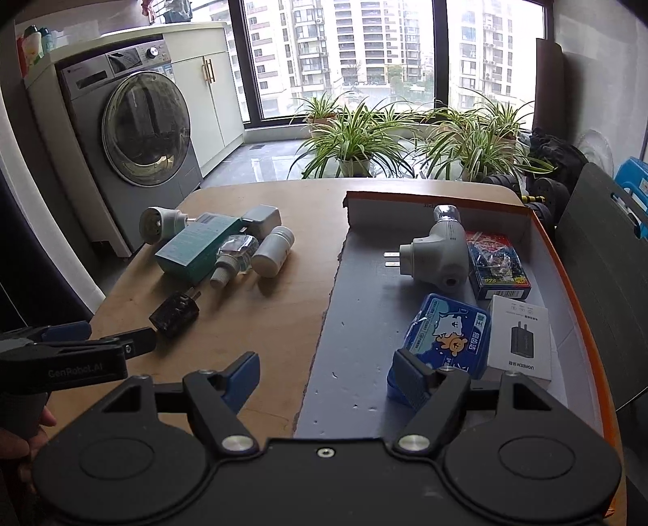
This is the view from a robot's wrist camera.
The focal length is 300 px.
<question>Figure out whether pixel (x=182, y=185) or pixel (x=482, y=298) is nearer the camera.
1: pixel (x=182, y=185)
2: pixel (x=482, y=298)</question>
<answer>2</answer>
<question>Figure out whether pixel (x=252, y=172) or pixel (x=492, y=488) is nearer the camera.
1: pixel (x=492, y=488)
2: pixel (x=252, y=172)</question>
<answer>1</answer>
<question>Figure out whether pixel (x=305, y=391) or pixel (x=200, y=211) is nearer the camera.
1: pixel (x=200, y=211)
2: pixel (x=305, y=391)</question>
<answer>2</answer>
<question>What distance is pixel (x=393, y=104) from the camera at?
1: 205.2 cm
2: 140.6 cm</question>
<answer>2</answer>
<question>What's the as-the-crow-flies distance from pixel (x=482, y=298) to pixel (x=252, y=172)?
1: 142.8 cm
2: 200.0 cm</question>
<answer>1</answer>
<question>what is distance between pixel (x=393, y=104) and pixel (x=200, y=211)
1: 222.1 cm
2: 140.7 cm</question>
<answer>2</answer>
